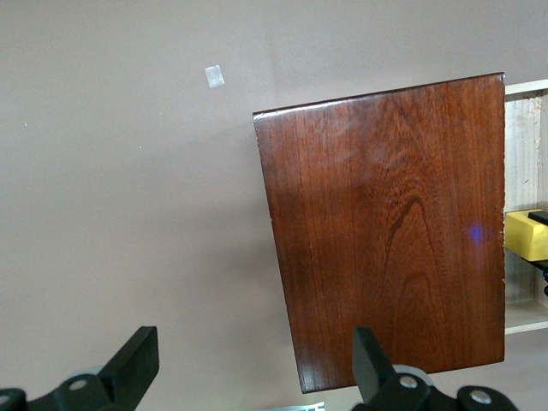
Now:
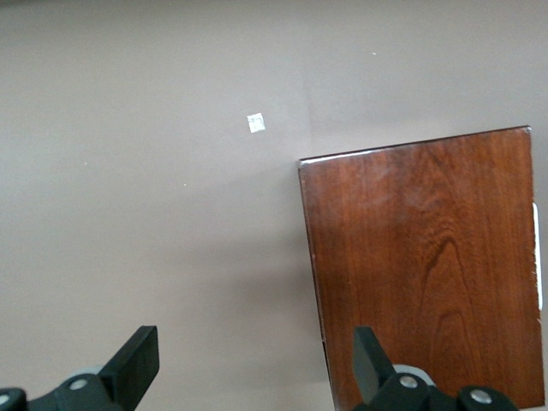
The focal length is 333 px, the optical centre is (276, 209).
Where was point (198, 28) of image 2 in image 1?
out of view
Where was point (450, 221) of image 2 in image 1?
[417, 179]
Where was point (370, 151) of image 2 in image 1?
[330, 103]
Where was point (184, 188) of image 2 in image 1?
[139, 151]
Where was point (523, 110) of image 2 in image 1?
[502, 59]
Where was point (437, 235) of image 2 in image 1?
[402, 195]
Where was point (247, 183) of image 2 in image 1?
[208, 144]
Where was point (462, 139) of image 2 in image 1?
[431, 89]
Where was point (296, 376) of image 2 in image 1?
[267, 340]
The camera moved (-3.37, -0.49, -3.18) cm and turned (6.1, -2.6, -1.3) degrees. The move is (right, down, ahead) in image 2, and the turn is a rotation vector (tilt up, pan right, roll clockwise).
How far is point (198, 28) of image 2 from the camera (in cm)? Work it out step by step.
Match in image 1: out of view, so can't triangulate
Depth ≈ 55.4 cm
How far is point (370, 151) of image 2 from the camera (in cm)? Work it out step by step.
Match in image 1: (330, 103)
Lens distortion: small
Without the rotation = (330, 103) rotated by (-6.1, 2.6, 1.3) degrees = (346, 142)
Parallax in x = 346 - 370 = -24 px
Pixels from centre = 346 - 276 = 70 px
Depth = (focal length × move right - pixels from centre × move ahead) / parallax = (333 × (-3.37) - 70 × (-3.18)) / (-24) = (-1122.21 - (-222.6)) / (-24) = -899.61 / (-24) = 37.5 cm
